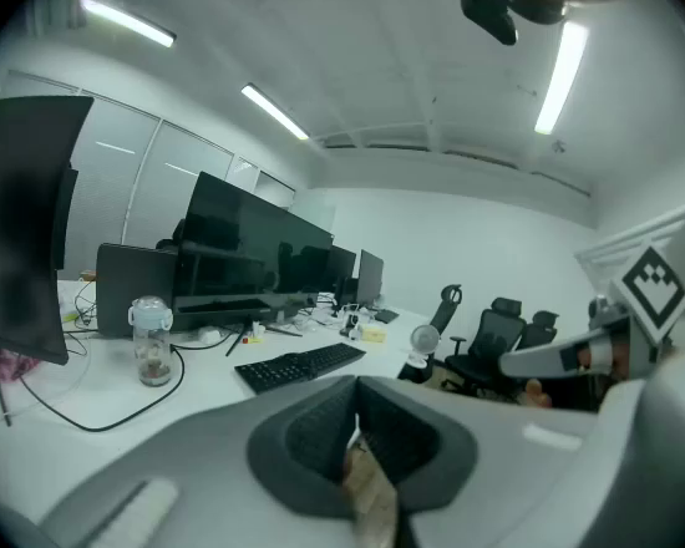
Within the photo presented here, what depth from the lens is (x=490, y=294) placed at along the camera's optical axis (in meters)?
2.168

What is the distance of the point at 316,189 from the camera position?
356.8cm

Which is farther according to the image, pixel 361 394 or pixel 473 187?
pixel 473 187

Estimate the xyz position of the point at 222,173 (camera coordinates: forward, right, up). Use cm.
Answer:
(235.4, -176.7, 148.6)

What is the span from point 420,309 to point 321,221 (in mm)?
2316

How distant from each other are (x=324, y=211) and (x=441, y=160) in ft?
7.595

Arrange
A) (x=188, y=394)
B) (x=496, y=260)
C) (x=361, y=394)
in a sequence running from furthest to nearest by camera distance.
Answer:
(x=496, y=260) > (x=188, y=394) > (x=361, y=394)

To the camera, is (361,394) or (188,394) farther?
(188,394)

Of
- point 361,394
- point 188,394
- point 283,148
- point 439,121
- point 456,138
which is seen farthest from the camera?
point 283,148

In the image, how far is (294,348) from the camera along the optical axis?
63.6 centimetres

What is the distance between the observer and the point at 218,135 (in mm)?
2073

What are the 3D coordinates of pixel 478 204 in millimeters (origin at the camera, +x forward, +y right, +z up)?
(2411, 2073, 1090)

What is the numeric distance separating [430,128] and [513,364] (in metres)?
3.466

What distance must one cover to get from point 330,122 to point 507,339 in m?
4.116

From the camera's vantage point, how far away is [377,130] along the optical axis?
296.7cm

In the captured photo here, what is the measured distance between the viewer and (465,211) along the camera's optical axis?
8.163 ft

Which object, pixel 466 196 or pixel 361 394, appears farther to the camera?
pixel 466 196

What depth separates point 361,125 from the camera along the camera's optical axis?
2786 mm

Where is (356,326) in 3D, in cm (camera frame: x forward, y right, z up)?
(97.5, 7.6, -28.3)

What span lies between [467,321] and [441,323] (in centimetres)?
147.6

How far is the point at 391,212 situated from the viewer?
9.734 ft

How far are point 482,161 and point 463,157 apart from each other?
0.328m

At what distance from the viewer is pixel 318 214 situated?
3.462m
